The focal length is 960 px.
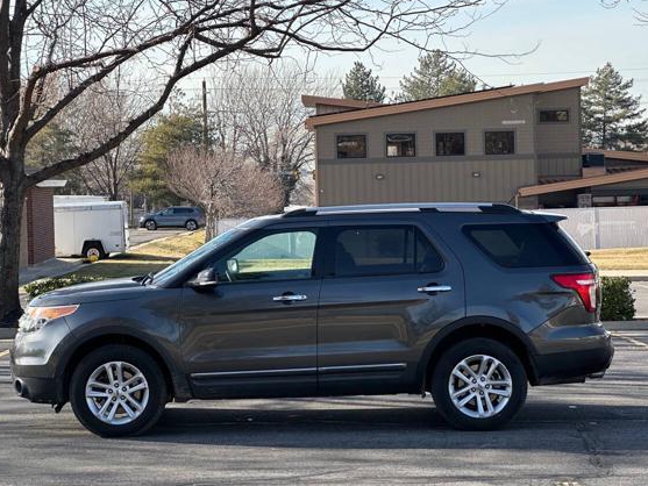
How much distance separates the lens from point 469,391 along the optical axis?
7749mm

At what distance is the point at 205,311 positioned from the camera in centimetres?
764

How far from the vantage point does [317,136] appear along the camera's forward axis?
41445 millimetres

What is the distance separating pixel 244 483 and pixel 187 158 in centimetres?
4172

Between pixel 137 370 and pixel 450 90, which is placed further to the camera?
pixel 450 90

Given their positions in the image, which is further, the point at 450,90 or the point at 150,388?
the point at 450,90

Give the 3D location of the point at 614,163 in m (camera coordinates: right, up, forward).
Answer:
(14.72, 4.04, 48.82)

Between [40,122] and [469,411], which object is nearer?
[469,411]

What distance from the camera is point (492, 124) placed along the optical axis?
41.8 m

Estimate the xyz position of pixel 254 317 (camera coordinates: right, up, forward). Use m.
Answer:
(-0.56, -0.60, 7.65)

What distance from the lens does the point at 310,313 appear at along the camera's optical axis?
7.65 metres

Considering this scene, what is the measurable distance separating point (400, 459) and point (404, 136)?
1393 inches

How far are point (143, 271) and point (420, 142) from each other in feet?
52.5

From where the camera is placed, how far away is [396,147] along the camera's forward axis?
137 ft

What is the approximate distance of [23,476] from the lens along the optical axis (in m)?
6.67

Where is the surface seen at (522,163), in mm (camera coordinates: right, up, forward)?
(8637, 3461, 41799)

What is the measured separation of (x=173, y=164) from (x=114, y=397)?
4391cm

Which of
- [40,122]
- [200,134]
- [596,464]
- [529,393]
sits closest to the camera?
[596,464]

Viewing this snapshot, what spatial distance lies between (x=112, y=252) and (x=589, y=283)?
31.7 m

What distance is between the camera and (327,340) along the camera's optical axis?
7673 millimetres

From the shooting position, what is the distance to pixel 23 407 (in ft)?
30.2

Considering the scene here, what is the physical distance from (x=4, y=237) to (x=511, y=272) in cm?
1006

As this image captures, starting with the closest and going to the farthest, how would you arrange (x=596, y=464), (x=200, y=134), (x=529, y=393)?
(x=596, y=464), (x=529, y=393), (x=200, y=134)
